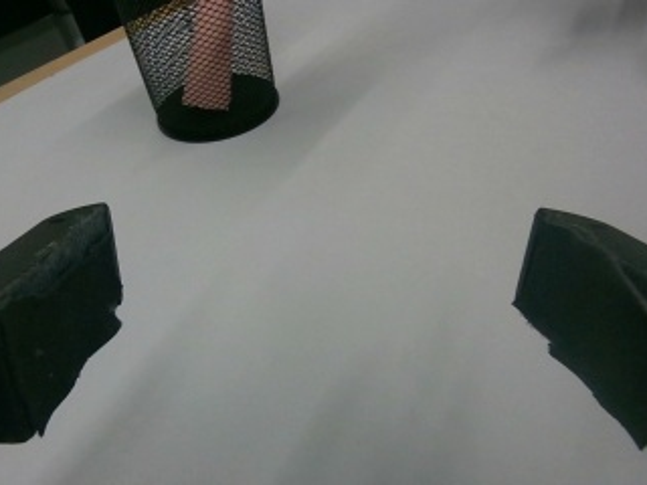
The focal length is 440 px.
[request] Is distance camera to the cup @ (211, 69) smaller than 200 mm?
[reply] no
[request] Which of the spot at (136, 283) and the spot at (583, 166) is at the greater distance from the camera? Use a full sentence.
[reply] Between the spot at (136, 283) and the spot at (583, 166), the object deeper in the scene is the spot at (583, 166).
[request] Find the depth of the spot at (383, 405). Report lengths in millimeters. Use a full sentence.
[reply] From where the picture was taken, the spot at (383, 405) is about 140 mm away.
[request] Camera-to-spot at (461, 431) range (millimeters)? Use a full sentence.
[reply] Measured from the camera, the spot at (461, 431) is 133 mm away.
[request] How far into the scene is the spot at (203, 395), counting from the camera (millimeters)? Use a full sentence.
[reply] The camera's distance to the spot at (203, 395) comes out to 146 mm.
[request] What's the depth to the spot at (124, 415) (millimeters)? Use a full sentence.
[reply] From the lens, the spot at (124, 415) is about 143 mm away.
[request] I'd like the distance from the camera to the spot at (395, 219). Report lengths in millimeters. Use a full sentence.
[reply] The depth of the spot at (395, 219) is 203 mm.
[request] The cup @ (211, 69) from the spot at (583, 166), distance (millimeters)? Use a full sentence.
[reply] The real-world distance between the cup @ (211, 69) and the spot at (583, 166) is approximately 199 mm.
